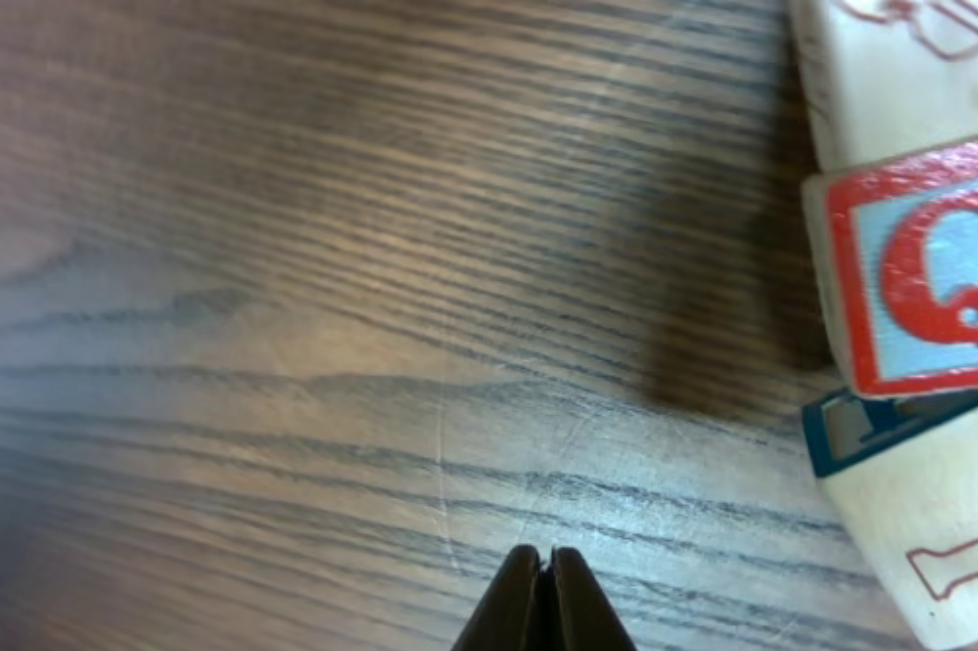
Cropping slivers off the image's lower edge, which object is lost sooner, the numbered block at pixel (x=959, y=479) or the top block at pixel (x=932, y=71)?

The numbered block.

Going from the top of the image toward the bottom, which do you get to later: the top block at pixel (x=932, y=71) or the numbered block at pixel (x=959, y=479)?

The numbered block.

